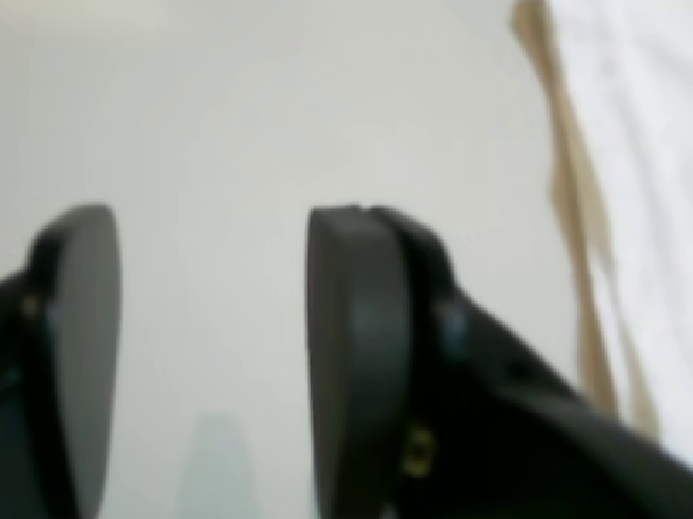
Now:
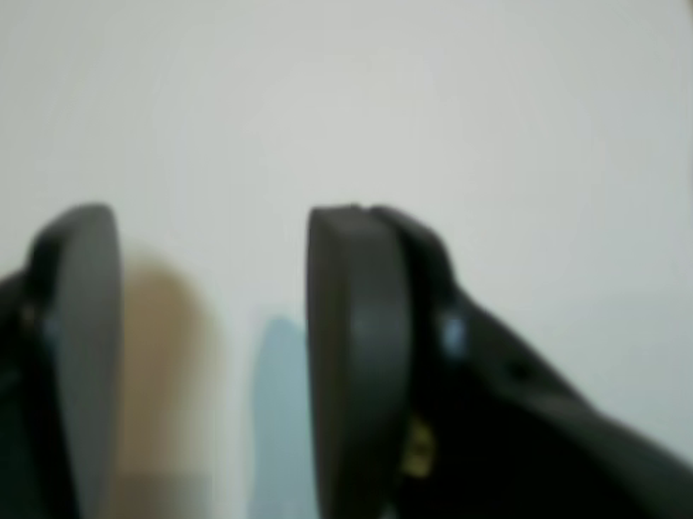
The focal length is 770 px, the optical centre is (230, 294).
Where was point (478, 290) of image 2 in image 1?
hidden
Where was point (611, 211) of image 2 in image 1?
hidden
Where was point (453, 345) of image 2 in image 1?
on the gripper
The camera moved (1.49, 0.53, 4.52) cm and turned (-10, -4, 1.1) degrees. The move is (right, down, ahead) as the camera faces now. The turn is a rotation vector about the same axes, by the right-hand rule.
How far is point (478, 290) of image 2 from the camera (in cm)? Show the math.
In image 1: hidden, so can't triangulate
Estimated depth ≈ 15.3 cm
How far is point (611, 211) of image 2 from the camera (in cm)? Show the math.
In image 1: hidden, so can't triangulate
Estimated depth ≈ 14.5 cm
